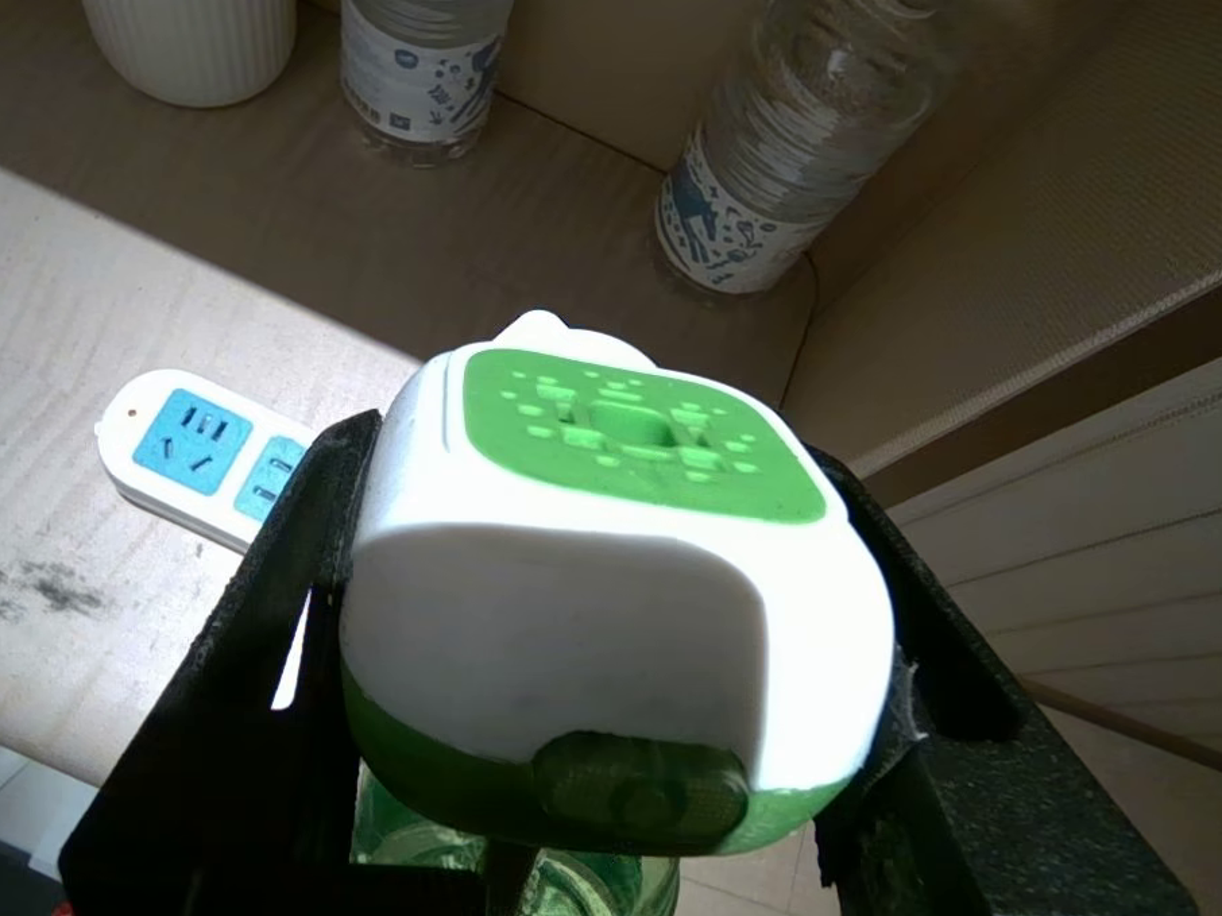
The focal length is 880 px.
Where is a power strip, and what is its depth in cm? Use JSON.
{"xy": [201, 453], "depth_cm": 33.2}
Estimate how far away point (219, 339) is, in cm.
37.9
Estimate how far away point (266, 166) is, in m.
0.41
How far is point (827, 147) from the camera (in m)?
0.32
